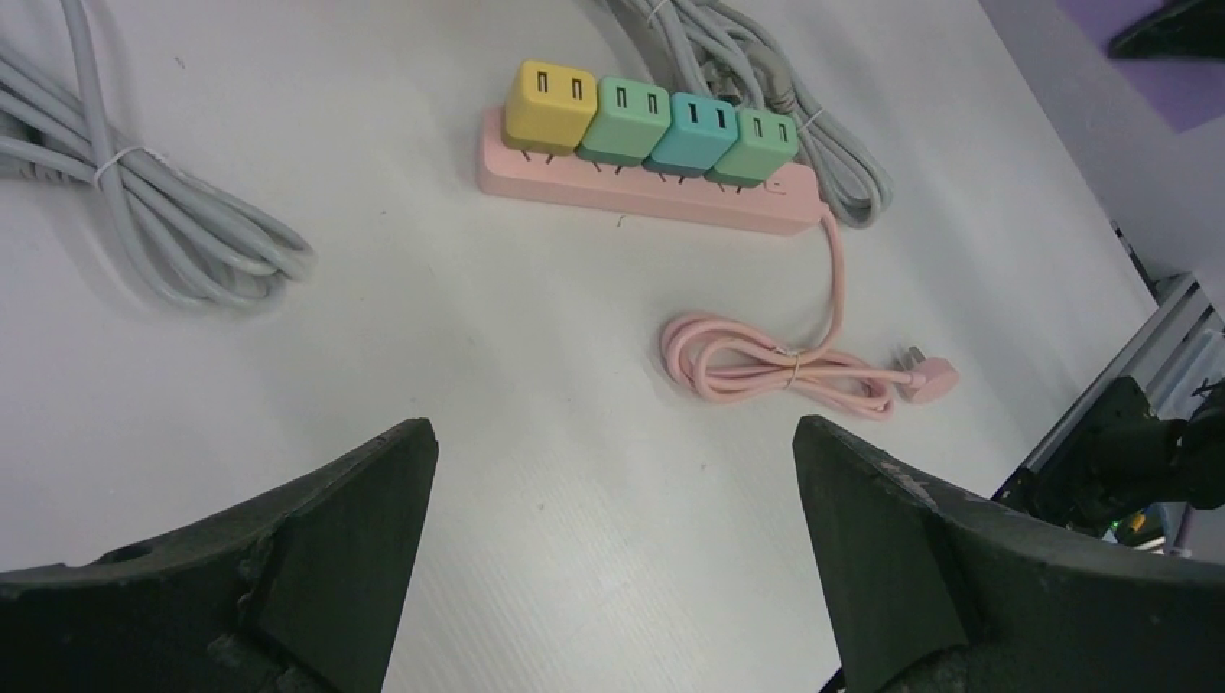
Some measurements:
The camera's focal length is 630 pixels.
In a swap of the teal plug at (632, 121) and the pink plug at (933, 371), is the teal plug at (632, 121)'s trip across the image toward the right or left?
Right.
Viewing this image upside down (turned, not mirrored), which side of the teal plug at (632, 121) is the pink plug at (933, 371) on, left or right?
Left.
